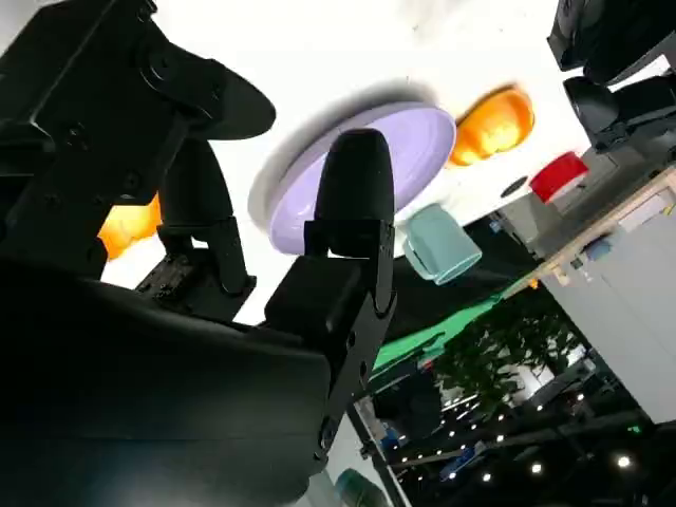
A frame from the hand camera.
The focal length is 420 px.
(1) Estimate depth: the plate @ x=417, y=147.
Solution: ~1.3 ft
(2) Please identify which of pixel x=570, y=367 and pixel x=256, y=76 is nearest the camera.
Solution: pixel x=256, y=76
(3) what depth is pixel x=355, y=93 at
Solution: ~1.0 ft
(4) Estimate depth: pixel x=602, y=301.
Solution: ~7.5 ft
